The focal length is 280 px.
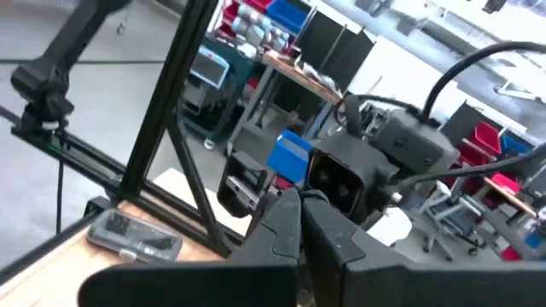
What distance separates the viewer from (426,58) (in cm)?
436.2

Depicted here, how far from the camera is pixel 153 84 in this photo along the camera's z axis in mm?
3045

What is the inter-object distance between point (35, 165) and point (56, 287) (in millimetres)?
1405

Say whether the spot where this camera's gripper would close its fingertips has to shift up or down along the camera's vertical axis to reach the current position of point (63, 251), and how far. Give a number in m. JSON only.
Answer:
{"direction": "down", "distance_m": 0.137}

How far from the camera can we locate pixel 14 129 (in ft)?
1.883

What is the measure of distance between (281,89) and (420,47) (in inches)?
103.50

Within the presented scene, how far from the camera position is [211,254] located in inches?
22.86

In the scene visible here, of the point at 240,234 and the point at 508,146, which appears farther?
the point at 508,146

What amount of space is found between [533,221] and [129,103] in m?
3.981

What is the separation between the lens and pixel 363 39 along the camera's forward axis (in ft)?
11.514

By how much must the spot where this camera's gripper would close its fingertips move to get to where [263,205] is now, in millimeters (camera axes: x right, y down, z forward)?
(-19, 21, 103)

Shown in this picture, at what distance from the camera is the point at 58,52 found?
1.736 ft

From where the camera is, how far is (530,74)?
4075 mm

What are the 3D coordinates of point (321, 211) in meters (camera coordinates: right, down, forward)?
(0.014, 0.017, 0.085)

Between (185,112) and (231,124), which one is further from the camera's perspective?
(231,124)

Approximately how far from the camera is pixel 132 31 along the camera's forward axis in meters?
4.282

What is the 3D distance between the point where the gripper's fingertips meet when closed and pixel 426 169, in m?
0.143

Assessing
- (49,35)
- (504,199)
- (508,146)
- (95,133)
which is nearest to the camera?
(95,133)

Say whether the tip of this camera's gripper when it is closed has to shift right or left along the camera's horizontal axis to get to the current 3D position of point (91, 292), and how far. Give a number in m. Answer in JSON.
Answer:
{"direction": "left", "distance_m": 0.034}

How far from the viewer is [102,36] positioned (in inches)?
136.45

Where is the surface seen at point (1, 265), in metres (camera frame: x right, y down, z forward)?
(-1.002, 0.407, 1.009)

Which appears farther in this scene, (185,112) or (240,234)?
(185,112)

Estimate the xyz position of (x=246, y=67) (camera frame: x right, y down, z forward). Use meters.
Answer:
(-0.224, -0.689, 2.185)

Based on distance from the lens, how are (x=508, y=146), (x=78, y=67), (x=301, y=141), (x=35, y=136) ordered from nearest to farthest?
1. (x=35, y=136)
2. (x=301, y=141)
3. (x=78, y=67)
4. (x=508, y=146)

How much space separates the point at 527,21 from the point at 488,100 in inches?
43.91

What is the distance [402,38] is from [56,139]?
4.876m

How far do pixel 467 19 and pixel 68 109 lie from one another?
512.8 cm
